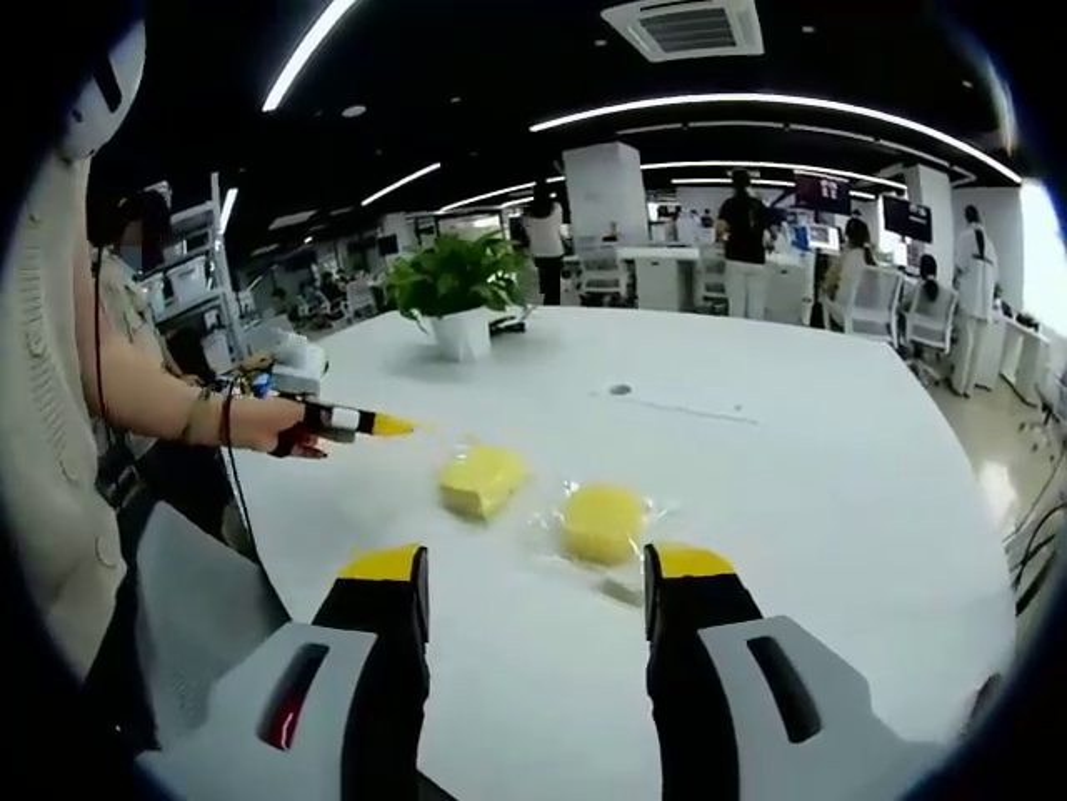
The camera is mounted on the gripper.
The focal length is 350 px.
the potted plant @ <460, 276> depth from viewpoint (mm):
777
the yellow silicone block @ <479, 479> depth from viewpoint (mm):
388
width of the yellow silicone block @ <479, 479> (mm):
100
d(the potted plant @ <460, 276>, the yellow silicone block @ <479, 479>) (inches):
21.6
